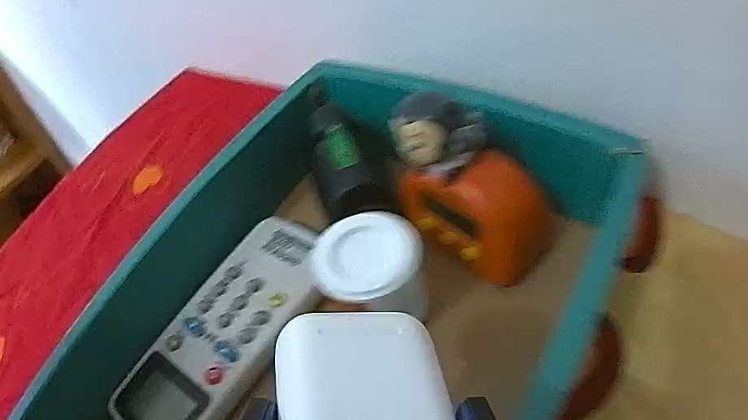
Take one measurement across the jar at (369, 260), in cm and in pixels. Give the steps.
Physical span ~ 4.4 cm
Endpoints: (311, 251), (422, 269)
Apparent span = sqrt((422 - 311)**2 + (269 - 251)**2) = 112 px
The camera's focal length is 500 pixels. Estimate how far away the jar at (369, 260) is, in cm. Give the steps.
Depth = focal length * physical span / apparent span = 500 * 4.4 / 112 = 19.6 cm
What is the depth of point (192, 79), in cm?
39.6
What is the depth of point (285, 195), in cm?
27.4
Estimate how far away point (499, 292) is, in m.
0.226
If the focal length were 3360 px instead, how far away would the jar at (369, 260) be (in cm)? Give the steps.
Depth = focal length * physical span / apparent span = 3360 * 4.4 / 112 = 132.0 cm
